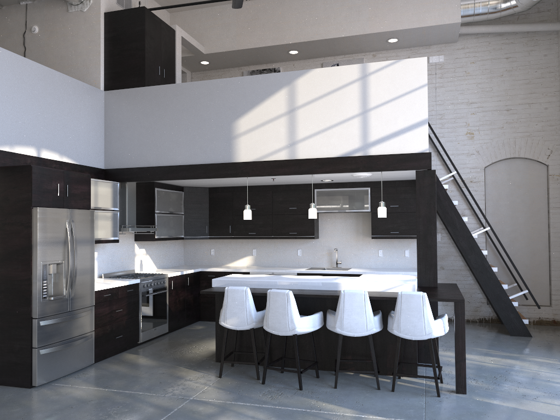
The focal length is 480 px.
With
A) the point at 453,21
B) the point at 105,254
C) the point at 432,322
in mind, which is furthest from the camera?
the point at 453,21

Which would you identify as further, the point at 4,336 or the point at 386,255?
the point at 386,255

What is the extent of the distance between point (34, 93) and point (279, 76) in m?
2.89

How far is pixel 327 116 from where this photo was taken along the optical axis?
5878mm

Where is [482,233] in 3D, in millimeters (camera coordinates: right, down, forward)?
(3287, 264, 7868)

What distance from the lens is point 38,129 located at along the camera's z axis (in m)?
5.65

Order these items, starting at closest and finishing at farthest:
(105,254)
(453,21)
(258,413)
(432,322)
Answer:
(258,413) → (432,322) → (105,254) → (453,21)

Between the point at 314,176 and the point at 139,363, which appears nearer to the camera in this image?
the point at 139,363

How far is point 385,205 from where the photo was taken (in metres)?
7.61

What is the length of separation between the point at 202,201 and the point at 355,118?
3.61 meters

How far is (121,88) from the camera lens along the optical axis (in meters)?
6.80

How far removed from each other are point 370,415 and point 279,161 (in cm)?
319

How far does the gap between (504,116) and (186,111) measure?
5.05m

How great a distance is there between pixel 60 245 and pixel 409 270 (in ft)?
16.2

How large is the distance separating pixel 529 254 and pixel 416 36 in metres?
3.91

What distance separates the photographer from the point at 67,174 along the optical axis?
5235 millimetres

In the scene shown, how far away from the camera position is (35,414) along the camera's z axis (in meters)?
4.05

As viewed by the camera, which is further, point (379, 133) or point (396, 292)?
point (379, 133)

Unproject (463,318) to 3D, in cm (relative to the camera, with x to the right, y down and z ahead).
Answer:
(169, 93, 448)

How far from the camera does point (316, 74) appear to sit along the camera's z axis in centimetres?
593

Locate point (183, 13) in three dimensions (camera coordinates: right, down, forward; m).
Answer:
(-1.71, -3.62, 8.61)

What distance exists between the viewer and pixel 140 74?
6.71 metres

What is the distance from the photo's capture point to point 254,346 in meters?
4.96
